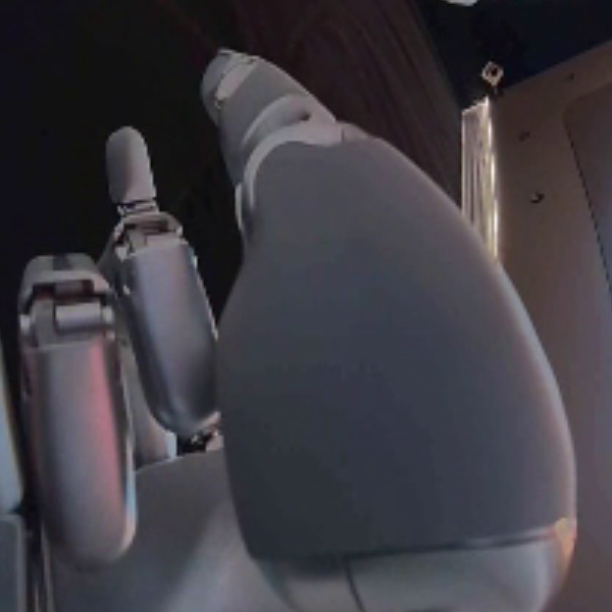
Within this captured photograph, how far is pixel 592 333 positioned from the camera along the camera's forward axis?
1.52 m

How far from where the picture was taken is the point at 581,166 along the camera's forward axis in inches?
74.74

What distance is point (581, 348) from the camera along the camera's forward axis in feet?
5.00

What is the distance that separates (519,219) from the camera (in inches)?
79.92

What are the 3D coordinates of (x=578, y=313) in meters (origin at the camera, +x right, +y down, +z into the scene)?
(1.219, 0.071, 1.595)

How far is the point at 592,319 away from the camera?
1.54 meters

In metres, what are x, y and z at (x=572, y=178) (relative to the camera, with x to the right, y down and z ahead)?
(1.488, -0.494, 1.913)

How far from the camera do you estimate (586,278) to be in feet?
5.38

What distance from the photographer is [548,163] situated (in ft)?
6.77

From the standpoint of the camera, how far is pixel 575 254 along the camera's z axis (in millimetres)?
1725

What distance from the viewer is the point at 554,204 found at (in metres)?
1.92
